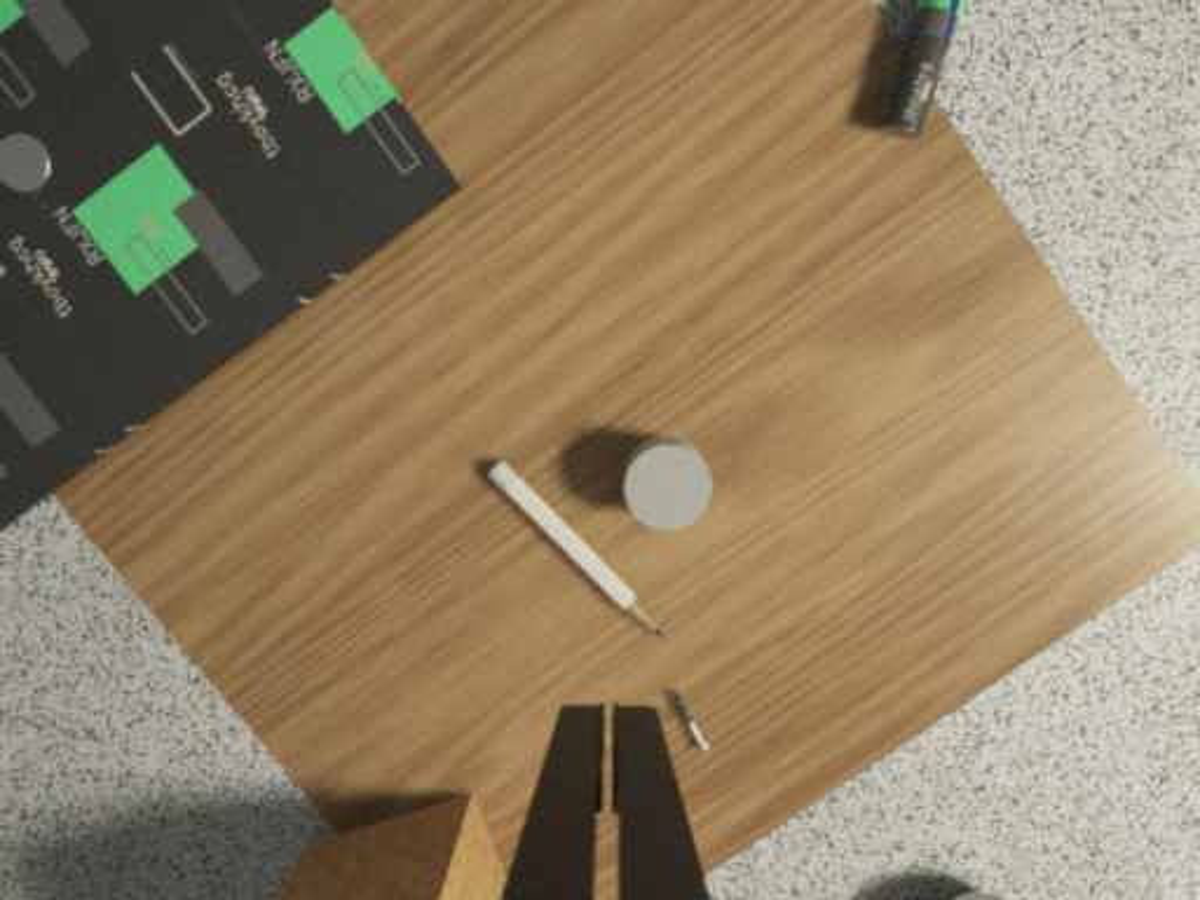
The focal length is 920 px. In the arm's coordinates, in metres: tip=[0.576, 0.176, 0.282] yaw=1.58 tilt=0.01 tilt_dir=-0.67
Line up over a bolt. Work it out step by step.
Bolt: at (690, 723)
Where the gripper would land: (615, 469)
Offset right in the image ≈ 0.029 m
Offset up in the image ≈ -0.096 m
Image right, in the arm's axes = (cos(yaw), sin(yaw)) = (cos(1.58), sin(1.58)) = (-0.009, 1.000)
Image up, in the arm's axes = (-sin(yaw), cos(yaw)) = (-1.000, -0.009)
Move = offset right × image right + offset up × image up = 0.029 × (-0.009, 1.000) + (-0.096) × (-1.000, -0.009) = (0.096, 0.030) m
Goal = tip + move = (0.576, 0.176) + (0.096, 0.030) = (0.672, 0.206) m
Distance to move = √(0.096² + 0.030²) = 0.101 m
Lined up before the move (within 0.02 m)? 0.101 ≥ 0.02, so no
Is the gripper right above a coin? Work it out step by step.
Coin: at (24, 162)
Where the gripper would land: (615, 469)
Offset right in the image ≈ -0.203 m
Offset up in the image ≈ 0.106 m
Image right, in the arm's axes = (cos(yaw), sin(yaw)) = (cos(1.58), sin(1.58)) = (-0.009, 1.000)
Image up, in the arm's axes = (-sin(yaw), cos(yaw)) = (-1.000, -0.009)
Move = offset right × image right + offset up × image up = -0.203 × (-0.009, 1.000) + 0.106 × (-1.000, -0.009) = (-0.104, -0.204) m
Goal = tip + move = (0.576, 0.176) + (-0.104, -0.204) = (0.472, -0.028) m
Distance to move = √((-0.104)² + (-0.204)²) = 0.229 m
Lined up (within 0.02 m)? 0.229 ≥ 0.02, so no
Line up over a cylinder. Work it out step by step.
Cylinder: at (666, 483)
Where the gripper would land: (615, 469)
Offset right in the image ≈ 0.018 m
Offset up in the image ≈ -0.001 m
Image right, in the arm's axes = (cos(yaw), sin(yaw)) = (cos(1.58), sin(1.58)) = (-0.009, 1.000)
Image up, in the arm's axes = (-sin(yaw), cos(yaw)) = (-1.000, -0.009)
Move = offset right × image right + offset up × image up = 0.018 × (-0.009, 1.000) + (-0.001) × (-1.000, -0.009) = (0.001, 0.018) m
Goal = tip + move = (0.576, 0.176) + (0.001, 0.018) = (0.577, 0.194) m
Distance to move = √(0.001² + 0.018²) = 0.018 m
Lined up before the move (within 0.02 m)? 0.018 < 0.02, so yes
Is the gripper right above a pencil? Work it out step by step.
Pencil: at (568, 542)
Where the gripper would land: (615, 469)
Offset right in the image ≈ -0.017 m
Offset up in the image ≈ -0.026 m
Image right, in the arm's axes = (cos(yaw), sin(yaw)) = (cos(1.58), sin(1.58)) = (-0.009, 1.000)
Image up, in the arm's axes = (-sin(yaw), cos(yaw)) = (-1.000, -0.009)
Move = offset right × image right + offset up × image up = -0.017 × (-0.009, 1.000) + (-0.026) × (-1.000, -0.009) = (0.026, -0.017) m
Goal = tip + move = (0.576, 0.176) + (0.026, -0.017) = (0.602, 0.159) m
Distance to move = √(0.026² + (-0.017)²) = 0.031 m
Lined up (within 0.02 m)? 0.031 ≥ 0.02, so no
